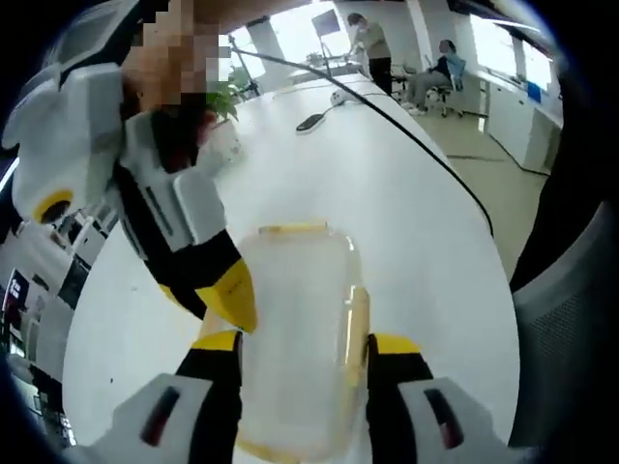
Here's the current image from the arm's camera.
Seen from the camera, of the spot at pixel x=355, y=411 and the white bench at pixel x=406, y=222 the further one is the white bench at pixel x=406, y=222.
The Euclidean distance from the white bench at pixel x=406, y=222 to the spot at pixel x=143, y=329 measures 43.3 cm.
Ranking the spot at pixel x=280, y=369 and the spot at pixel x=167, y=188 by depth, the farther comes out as the spot at pixel x=280, y=369.
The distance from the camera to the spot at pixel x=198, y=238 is 7.5 cm.
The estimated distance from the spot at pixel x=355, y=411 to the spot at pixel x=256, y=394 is 9.5 cm.
